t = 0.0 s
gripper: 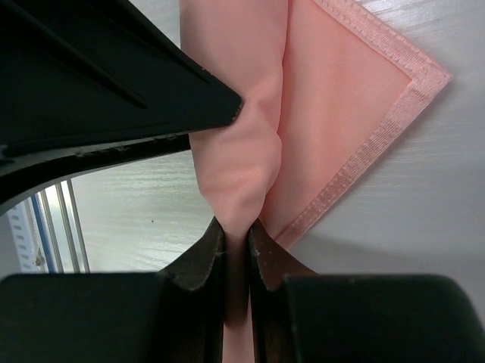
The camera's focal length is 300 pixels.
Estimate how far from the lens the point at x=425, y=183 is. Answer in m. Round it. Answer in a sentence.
In camera coordinates, the point at x=425, y=183 has a depth of 0.11 m.
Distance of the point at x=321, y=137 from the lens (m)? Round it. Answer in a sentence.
Looking through the camera, the point at x=321, y=137 is about 0.13 m away.
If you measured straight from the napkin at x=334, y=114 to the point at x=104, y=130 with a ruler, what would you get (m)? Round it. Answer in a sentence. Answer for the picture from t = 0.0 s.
The direct distance between the napkin at x=334, y=114 and the point at x=104, y=130 works out to 0.09 m.
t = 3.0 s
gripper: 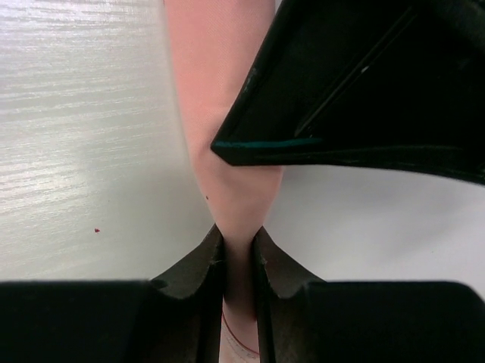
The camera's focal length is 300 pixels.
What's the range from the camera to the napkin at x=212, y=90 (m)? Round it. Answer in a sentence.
As far as I can tell, the napkin at x=212, y=90 is 0.13 m from the camera.
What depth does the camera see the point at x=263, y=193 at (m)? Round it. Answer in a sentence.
The camera's distance to the point at x=263, y=193 comes out to 0.13 m.
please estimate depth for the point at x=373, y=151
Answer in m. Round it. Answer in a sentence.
Relative to the camera, the point at x=373, y=151 sits at a depth of 0.09 m.
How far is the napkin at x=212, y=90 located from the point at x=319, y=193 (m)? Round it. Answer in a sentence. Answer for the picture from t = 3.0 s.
From the napkin at x=212, y=90 to the point at x=319, y=193 it is 0.09 m.
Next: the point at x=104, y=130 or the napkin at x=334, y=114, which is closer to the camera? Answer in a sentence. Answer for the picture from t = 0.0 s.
In the comparison between the point at x=104, y=130 and the napkin at x=334, y=114, the closer to the camera is the point at x=104, y=130.
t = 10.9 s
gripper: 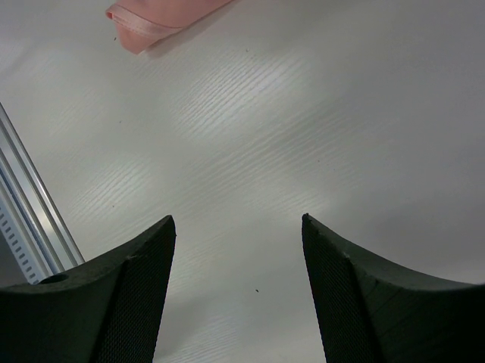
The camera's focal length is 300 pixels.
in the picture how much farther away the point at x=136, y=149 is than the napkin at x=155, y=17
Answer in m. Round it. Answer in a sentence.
The range offset of the point at x=136, y=149 beyond the napkin at x=155, y=17 is 0.07 m.
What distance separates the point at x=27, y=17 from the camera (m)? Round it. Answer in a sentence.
The range from the camera to the point at x=27, y=17 is 0.34 m.
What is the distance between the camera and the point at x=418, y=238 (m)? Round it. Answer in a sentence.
In this image, the depth of the point at x=418, y=238 is roughly 0.22 m.
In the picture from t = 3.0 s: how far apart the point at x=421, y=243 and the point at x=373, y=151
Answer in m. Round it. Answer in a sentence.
The point at x=421, y=243 and the point at x=373, y=151 sit about 0.17 m from each other.
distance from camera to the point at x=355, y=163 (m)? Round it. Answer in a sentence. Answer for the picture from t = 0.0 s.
The distance between the lens and the point at x=355, y=163 is 0.12 m.
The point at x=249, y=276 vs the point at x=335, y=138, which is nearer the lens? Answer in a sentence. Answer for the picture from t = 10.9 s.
Between the point at x=249, y=276 and the point at x=335, y=138, the one closer to the camera is the point at x=335, y=138.
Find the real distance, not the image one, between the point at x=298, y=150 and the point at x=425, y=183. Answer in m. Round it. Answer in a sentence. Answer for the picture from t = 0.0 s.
The distance from the point at x=298, y=150 to the point at x=425, y=183 is 0.05 m.
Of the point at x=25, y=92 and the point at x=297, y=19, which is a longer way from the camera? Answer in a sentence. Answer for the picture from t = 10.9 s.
Comparing the point at x=25, y=92 with the point at x=297, y=19, the object at greater depth is the point at x=25, y=92.
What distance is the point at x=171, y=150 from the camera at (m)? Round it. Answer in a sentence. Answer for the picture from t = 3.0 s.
The point at x=171, y=150 appears at a camera distance of 0.14 m.
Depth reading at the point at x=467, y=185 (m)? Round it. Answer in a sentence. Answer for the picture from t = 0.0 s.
Along the camera's viewing axis, the point at x=467, y=185 is 0.10 m out.
